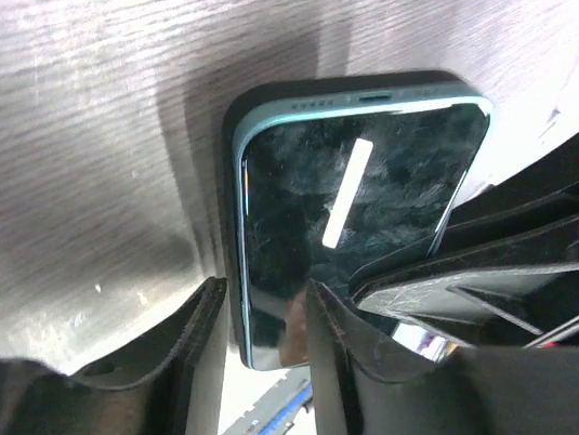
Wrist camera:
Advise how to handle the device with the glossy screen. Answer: Grip it gently by its side edges and avoid pressing hard on the glass.
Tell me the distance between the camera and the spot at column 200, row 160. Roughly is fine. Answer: about 5 in
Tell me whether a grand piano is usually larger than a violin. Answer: Yes, a grand piano is much larger than a violin.
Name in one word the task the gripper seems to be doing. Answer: Grasping
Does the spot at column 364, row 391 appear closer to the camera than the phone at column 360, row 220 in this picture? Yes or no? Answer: yes
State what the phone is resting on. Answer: The phone is on a greyish table with a wood-like grain.
